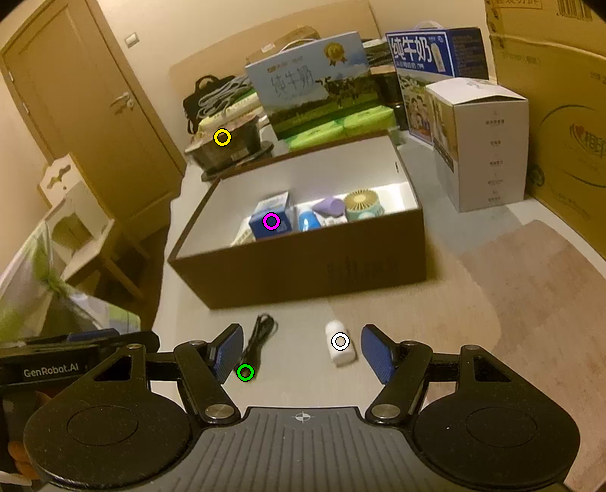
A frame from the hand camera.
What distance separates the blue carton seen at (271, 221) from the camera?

about 18.1 inches

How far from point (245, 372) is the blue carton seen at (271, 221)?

about 9.5 inches

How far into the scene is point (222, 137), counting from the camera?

about 24.2 inches

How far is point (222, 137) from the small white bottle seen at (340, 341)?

about 21.6 inches

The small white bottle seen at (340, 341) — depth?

about 12.0 inches

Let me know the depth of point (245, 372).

about 13.5 inches

